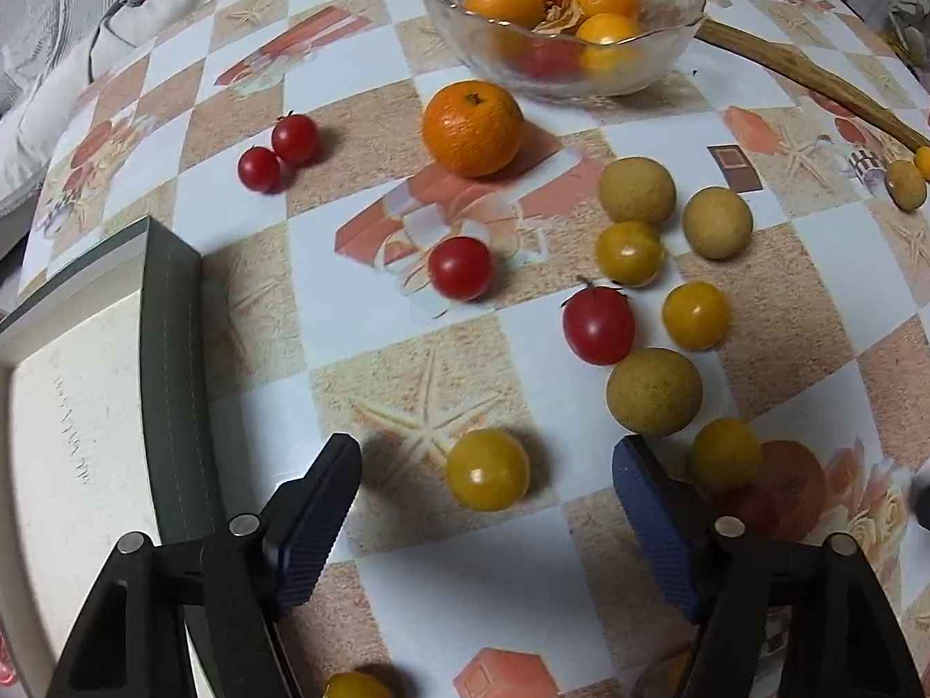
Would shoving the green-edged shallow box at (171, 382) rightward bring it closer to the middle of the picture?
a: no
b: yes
b: yes
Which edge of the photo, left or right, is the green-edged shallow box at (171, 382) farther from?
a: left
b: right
b: right
